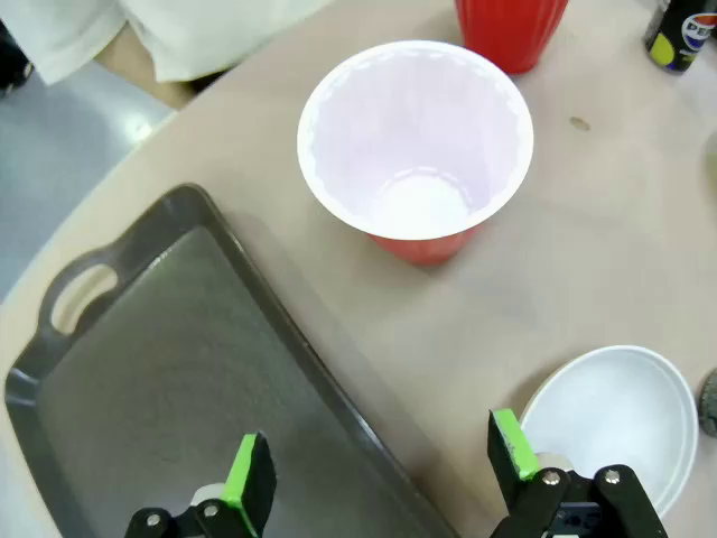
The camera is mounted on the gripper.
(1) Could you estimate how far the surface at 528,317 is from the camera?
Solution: 0.222 m
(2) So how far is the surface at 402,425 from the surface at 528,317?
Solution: 0.096 m
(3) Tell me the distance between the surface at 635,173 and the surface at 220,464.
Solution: 0.333 m
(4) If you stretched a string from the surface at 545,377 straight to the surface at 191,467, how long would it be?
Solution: 0.220 m
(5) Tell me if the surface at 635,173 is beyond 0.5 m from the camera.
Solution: no
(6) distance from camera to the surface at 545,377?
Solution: 0.212 m
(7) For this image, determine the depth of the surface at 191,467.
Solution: 0.221 m
